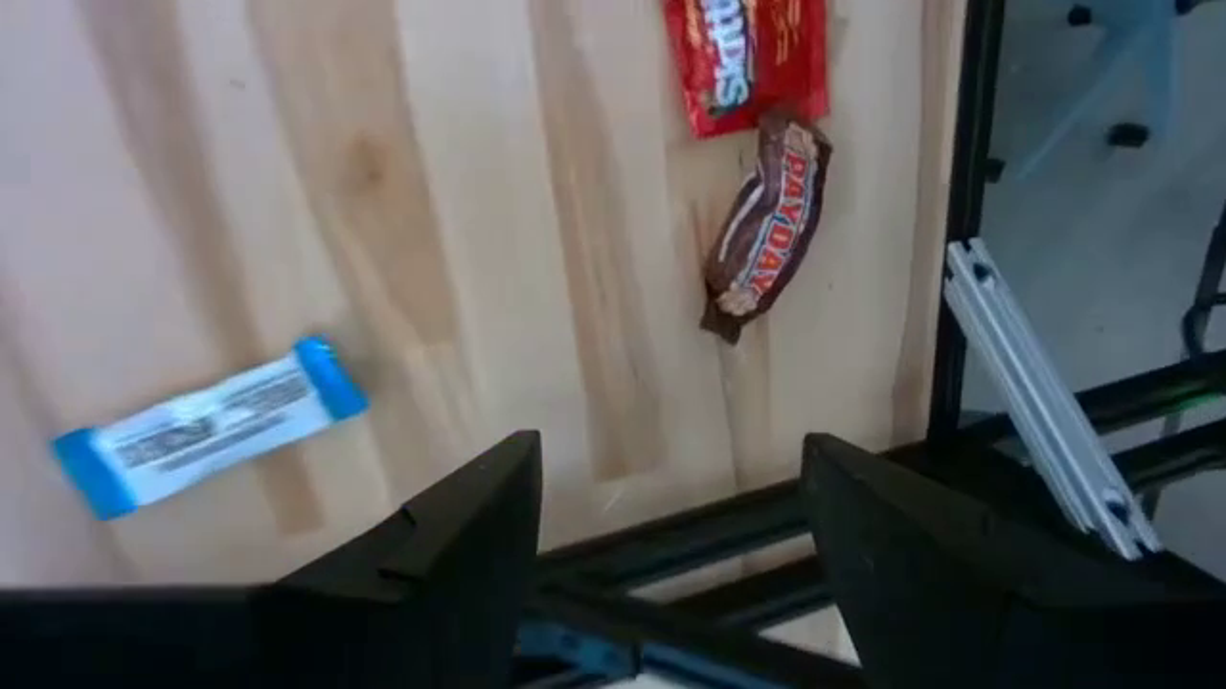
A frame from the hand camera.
* **the dark brown candy bar seen at (759, 249) grasp width:** 1.3 inches
* **the dark brown candy bar seen at (759, 249) overall length:** 3.6 inches
* **distance camera to the red packet seen at (748, 41):** 9.0 inches
